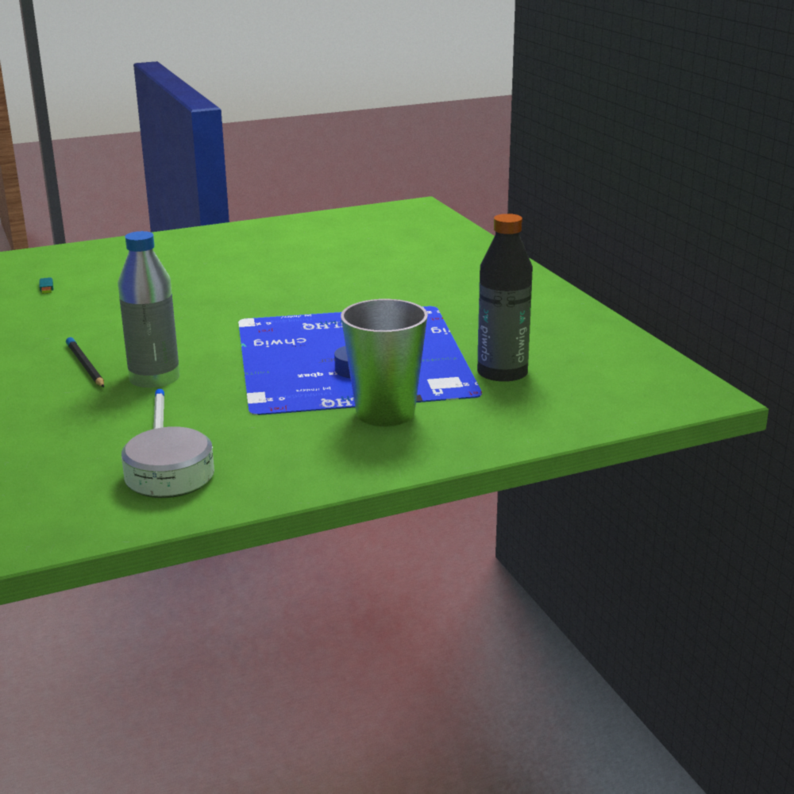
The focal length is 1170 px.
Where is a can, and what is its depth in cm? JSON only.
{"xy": [167, 462], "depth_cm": 108.4}
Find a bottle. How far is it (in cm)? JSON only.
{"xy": [504, 304], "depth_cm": 127.7}
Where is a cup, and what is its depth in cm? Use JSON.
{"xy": [384, 358], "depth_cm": 117.3}
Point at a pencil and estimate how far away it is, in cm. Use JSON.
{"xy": [159, 409], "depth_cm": 124.1}
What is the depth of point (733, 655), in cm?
166.0
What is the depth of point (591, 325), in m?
1.464
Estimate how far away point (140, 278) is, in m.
1.258
